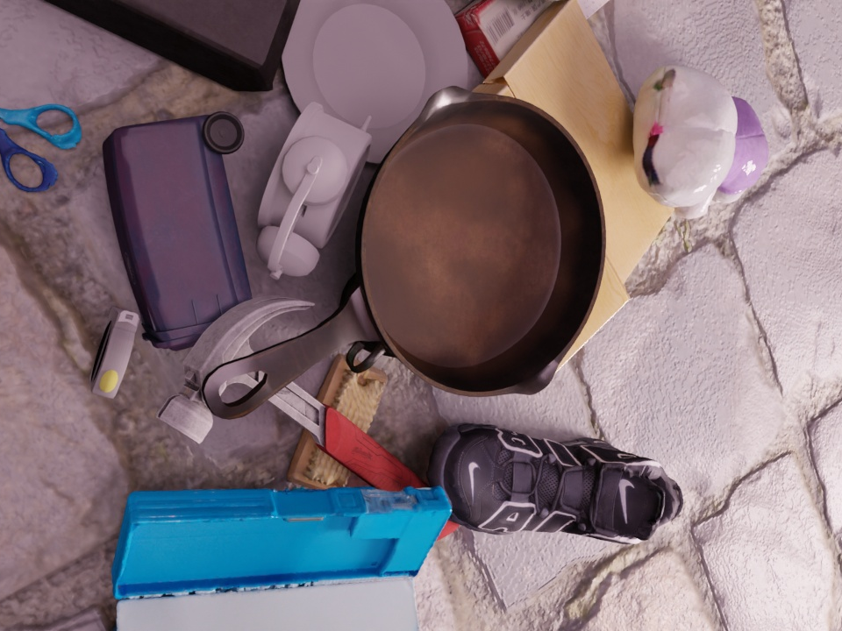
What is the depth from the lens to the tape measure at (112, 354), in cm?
59.2
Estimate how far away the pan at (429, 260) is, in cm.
60.2
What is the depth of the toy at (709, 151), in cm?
77.8
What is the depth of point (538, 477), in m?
0.653
